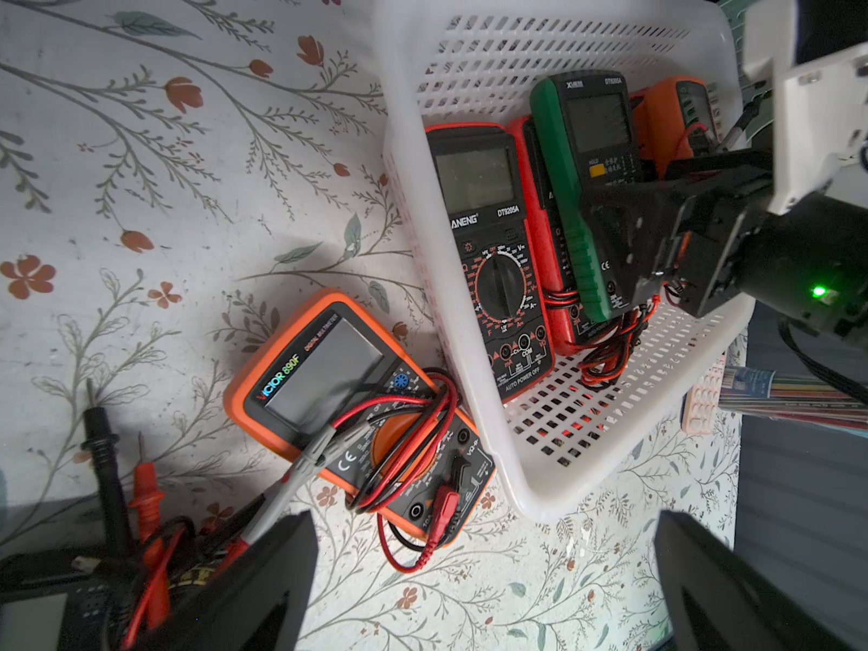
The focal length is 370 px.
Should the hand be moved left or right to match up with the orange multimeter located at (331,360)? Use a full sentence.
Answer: Horizontally, the orange multimeter located at (331,360) is offset from the gripper to the left.
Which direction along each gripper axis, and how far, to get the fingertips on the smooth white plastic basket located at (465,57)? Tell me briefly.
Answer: It's 0.008m to the left, 0.120m up and 0.178m forward.
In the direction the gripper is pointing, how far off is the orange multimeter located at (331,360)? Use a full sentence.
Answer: Only counting the approach direction, the orange multimeter located at (331,360) is forward of the fingertip plane by 0.103m.
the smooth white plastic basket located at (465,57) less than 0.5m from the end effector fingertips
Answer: yes
